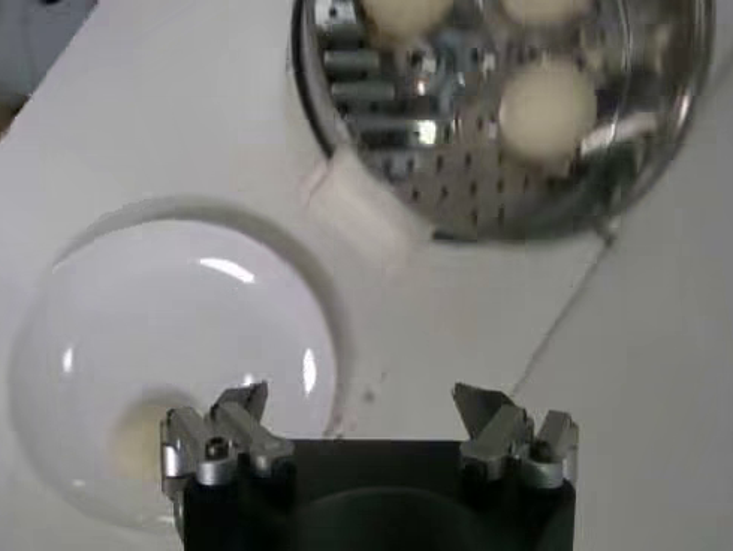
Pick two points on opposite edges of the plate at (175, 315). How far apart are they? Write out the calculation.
Real size: about 30.6 cm
Edge pixels: (25, 451), (300, 278)
Size in pixels = sqrt((300 - 25)^2 + (451 - 278)^2) = 325 px
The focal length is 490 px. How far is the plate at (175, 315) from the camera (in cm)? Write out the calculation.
Depth = focal length * real size / size in pixels = 490 * 30.6 / 325 = 46.1 cm
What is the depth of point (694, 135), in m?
0.571
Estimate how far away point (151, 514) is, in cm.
49.7
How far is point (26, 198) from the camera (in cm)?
46.2
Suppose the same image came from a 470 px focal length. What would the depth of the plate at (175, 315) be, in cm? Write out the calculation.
Depth = focal length * real size / size in pixels = 470 * 30.6 / 325 = 44.3 cm
